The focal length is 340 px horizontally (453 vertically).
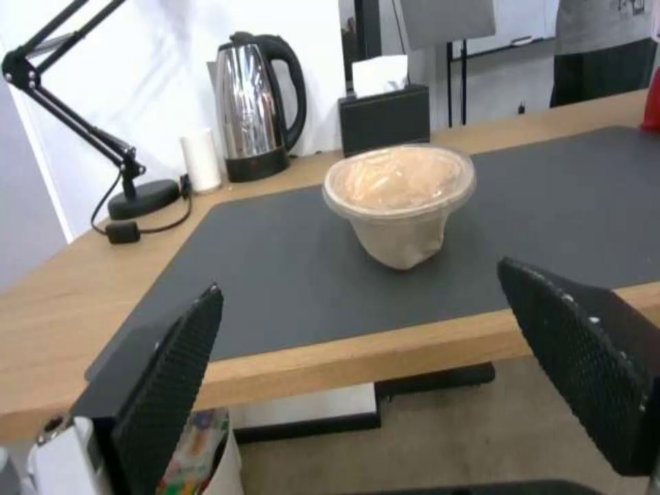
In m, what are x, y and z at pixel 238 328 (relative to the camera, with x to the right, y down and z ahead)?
(-0.084, 0.050, 0.310)

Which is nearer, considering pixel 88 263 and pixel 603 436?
pixel 603 436

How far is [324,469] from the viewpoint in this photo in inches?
45.25

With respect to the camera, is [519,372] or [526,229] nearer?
[526,229]

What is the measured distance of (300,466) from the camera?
3.841ft

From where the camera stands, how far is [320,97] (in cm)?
83.4

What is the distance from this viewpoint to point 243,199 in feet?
2.123

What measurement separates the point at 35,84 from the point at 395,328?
2.483ft

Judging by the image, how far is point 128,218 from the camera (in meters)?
0.675

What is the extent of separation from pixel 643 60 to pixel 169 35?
132.2 cm

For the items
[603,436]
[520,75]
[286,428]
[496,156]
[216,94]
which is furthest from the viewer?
[520,75]

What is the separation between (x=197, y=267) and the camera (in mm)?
430

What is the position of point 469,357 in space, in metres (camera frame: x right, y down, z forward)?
(0.106, 0.057, 0.252)

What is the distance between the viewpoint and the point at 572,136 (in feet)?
2.010

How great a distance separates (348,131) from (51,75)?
0.771 m

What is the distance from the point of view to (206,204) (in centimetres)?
65.9

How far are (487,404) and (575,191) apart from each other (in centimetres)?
100.9

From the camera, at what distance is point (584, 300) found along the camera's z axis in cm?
8.6

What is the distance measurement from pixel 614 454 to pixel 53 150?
1.184m

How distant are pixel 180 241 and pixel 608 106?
0.944m

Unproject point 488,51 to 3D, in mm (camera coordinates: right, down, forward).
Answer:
(1167, -1132, 2422)

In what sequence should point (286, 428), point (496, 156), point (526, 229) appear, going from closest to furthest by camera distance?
point (526, 229) → point (496, 156) → point (286, 428)

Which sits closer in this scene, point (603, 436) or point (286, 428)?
point (603, 436)
